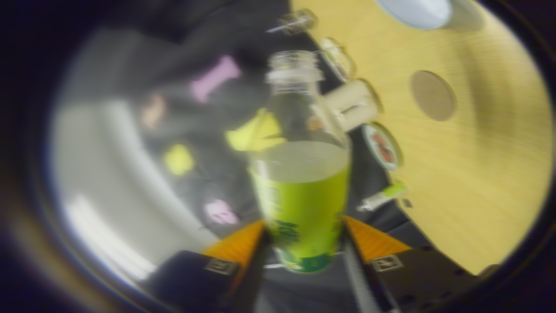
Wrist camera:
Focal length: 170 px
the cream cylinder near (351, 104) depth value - 39.9 cm
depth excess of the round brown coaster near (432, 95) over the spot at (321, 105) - 10.7 cm
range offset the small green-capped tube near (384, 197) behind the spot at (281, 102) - 45.4 cm
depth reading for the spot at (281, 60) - 8.2 cm
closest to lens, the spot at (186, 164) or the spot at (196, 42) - the spot at (196, 42)
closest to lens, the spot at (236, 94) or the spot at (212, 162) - the spot at (236, 94)
